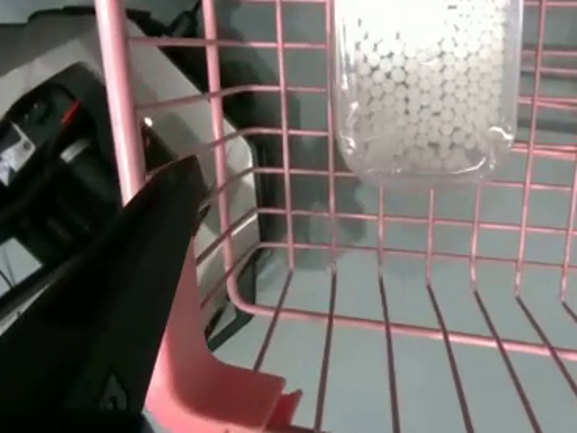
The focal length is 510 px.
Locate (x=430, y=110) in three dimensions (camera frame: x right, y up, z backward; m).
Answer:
(0.049, 0.037, -0.173)

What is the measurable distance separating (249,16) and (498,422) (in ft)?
2.557

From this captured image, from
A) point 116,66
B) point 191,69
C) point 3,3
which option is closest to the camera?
point 116,66

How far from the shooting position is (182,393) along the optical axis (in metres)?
0.192

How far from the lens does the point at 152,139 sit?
2.378ft

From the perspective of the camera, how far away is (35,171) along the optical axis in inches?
32.16

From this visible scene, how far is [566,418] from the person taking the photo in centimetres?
81.3

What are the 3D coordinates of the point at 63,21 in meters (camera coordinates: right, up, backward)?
(-0.288, 0.252, -0.693)

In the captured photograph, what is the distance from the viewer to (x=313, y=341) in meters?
0.890

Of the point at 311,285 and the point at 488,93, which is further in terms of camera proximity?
the point at 311,285

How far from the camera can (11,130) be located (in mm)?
816

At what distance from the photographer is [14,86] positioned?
742 millimetres

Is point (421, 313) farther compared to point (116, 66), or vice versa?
point (421, 313)

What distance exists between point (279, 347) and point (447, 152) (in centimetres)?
78.7

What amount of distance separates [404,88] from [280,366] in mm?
821

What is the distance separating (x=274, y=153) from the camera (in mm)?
789

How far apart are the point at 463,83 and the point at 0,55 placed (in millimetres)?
759

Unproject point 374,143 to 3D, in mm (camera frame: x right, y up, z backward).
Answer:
(30, 26, -183)

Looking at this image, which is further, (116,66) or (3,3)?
(3,3)

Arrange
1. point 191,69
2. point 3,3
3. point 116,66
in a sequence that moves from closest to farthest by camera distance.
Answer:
point 116,66 < point 191,69 < point 3,3

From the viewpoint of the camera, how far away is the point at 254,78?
84.6cm

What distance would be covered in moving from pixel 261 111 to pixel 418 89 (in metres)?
0.621

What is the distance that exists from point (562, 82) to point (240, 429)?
2.298 ft
